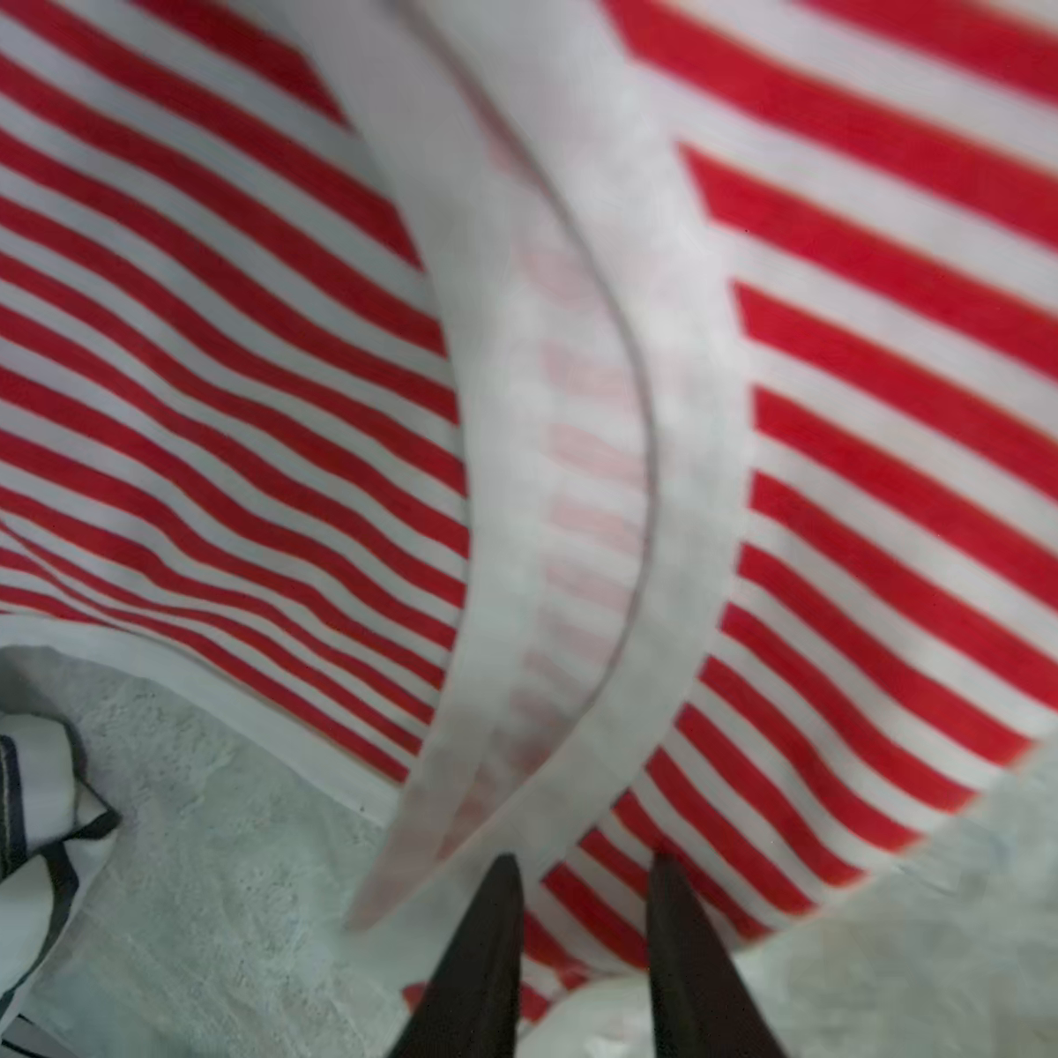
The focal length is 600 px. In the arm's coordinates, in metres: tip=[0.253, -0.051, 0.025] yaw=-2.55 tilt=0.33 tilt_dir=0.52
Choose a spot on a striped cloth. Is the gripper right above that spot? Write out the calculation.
Striped cloth: pixel (1055, 240)
Going straight down, the gripper lands at: (604, 811)
Offset right in the picture ≈ 0.044 m
Offset up in the picture ≈ 0.086 m
Picture right, in the arm's axes = (cos(yaw), sin(yaw)) = (cos(-2.55), sin(-2.55)) = (-0.830, -0.558)
Picture up, in the arm's axes = (-sin(yaw), cos(yaw)) = (0.558, -0.830)
Move = offset right · picture right + offset up · picture up = 0.044 · (-0.830, -0.558) + 0.086 · (0.558, -0.830) = (0.011, -0.096) m
Target = tip + move = (0.253, -0.051) + (0.011, -0.096) = (0.264, -0.147) m
Length of the move = √(0.011² + (-0.096)²) = 0.097 m
Lined up (within 0.02 m)? 0.097 ≥ 0.02, so no
